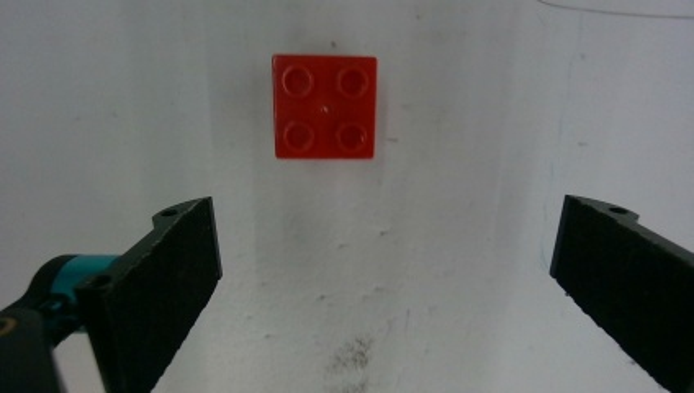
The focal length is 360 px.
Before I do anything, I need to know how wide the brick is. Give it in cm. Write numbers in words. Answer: Four centimetres
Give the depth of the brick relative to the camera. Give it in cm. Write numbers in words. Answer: Thirteen centimetres
